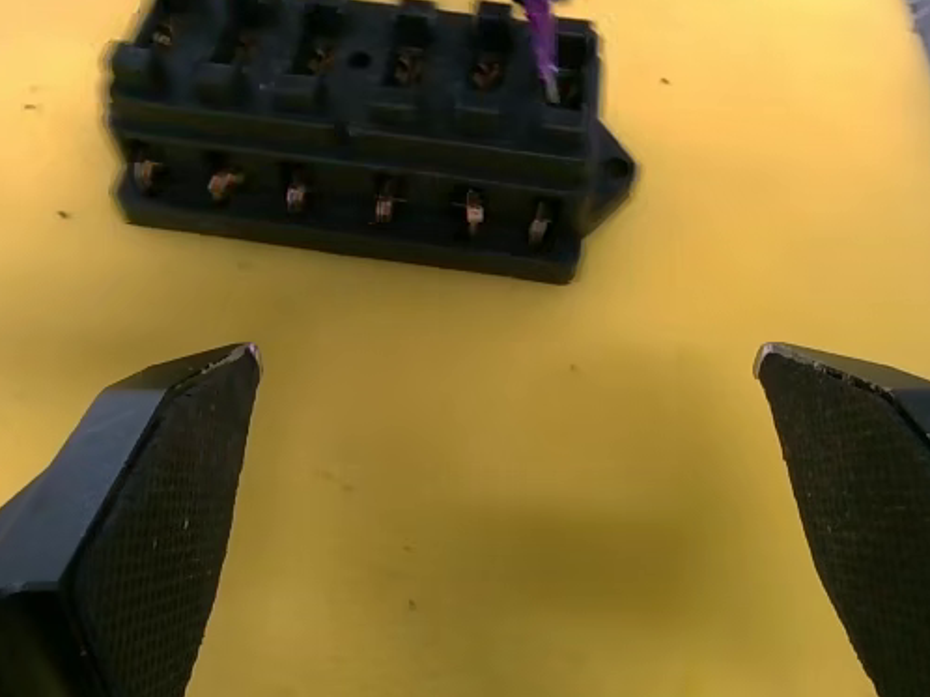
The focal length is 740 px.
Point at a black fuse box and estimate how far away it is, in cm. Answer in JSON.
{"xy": [320, 120], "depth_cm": 12.4}
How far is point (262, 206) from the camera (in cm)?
13.6
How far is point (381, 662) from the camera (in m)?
0.099
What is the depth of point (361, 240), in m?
0.135
